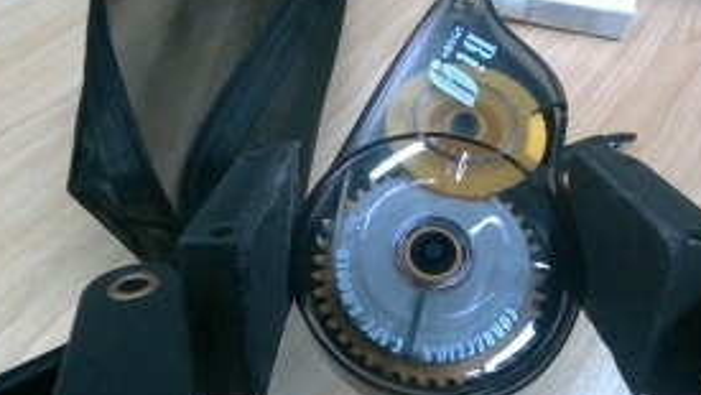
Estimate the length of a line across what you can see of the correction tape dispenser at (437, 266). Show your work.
True size ≈ 6.7 cm
Edges: (361, 389), (555, 80)
Apparent size = √((555 − 361)² + (389 − 80)²) = 365 px
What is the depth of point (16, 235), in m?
0.220
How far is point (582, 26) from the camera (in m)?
0.284
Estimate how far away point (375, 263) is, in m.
0.091
